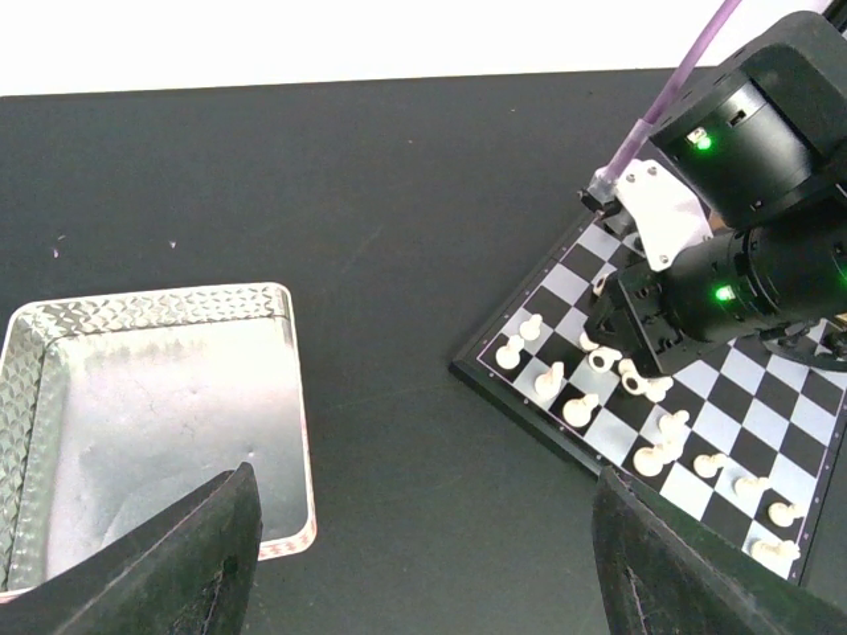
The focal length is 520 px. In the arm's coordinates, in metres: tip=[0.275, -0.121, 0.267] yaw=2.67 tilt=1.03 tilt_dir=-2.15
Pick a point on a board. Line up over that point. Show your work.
Board: at (688, 412)
Where the gripper would land: (359, 605)
Error right in the picture ≈ 0.240 m
Error up in the picture ≈ 0.134 m
Picture right, in the arm's axes = (cos(yaw), sin(yaw)) = (cos(2.67), sin(2.67)) = (-0.891, 0.454)
Picture up, in the arm's axes = (-sin(yaw), cos(yaw)) = (-0.454, -0.891)
Move = error right * picture right + error up * picture up = 0.240 * (-0.891, 0.454) + 0.134 * (-0.454, -0.891) = (-0.275, -0.010) m
Goal = tip + move = (0.275, -0.121) + (-0.275, -0.010) = (0.000, -0.131) m
Distance to move = sqrt((-0.275)^2 + (-0.010)^2) = 0.275 m
Already lined up (within 0.02 m)? 0.275 >= 0.02, so no
